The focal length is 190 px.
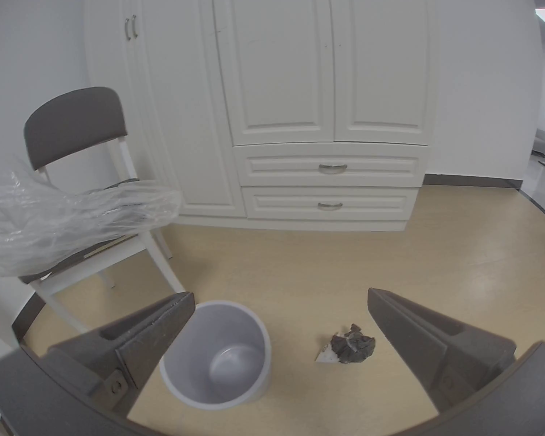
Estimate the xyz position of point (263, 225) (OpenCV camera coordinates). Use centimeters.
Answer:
(-4.8, 4.0, 96.8)

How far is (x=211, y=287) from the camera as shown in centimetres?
71.9

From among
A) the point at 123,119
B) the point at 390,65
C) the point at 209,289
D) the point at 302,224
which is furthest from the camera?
the point at 302,224

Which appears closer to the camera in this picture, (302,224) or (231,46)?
(231,46)

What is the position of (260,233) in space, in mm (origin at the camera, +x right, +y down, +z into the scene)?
(-59, 78, 961)

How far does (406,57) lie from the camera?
0.402 m

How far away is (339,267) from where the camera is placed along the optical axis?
73.2cm

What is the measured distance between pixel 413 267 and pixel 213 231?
974mm

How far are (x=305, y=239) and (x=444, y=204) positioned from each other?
38.48 inches

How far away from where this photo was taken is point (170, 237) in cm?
99.1

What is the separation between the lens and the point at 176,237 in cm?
99.0

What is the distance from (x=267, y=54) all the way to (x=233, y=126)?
0.952ft

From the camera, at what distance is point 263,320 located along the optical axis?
0.594 meters

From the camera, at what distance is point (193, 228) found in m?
1.048

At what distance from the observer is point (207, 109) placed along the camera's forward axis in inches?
25.21

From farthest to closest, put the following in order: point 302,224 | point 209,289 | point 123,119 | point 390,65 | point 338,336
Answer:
point 302,224, point 209,289, point 123,119, point 390,65, point 338,336

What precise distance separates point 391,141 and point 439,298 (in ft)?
2.024

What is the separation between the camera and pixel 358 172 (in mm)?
683

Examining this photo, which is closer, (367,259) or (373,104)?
(373,104)

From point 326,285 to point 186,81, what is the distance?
948 mm

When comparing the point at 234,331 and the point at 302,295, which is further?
the point at 302,295

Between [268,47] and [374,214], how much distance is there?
2.621 feet

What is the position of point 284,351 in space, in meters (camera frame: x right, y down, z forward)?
(0.032, 0.399, 0.503)
